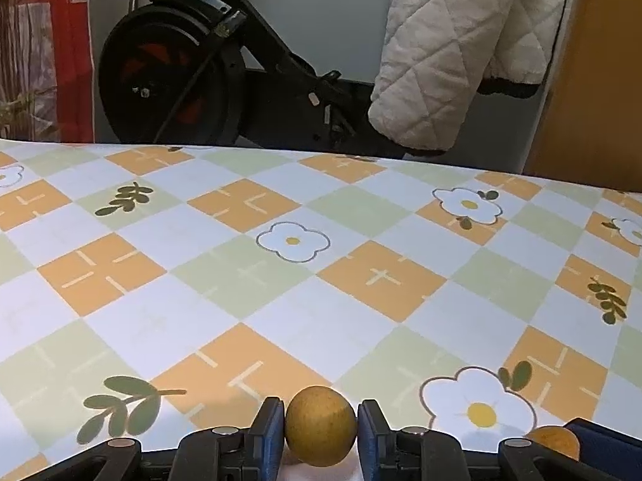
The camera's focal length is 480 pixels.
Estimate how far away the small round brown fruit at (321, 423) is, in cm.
15.4
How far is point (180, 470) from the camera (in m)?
0.085
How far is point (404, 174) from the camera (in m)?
0.379
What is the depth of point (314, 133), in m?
0.991
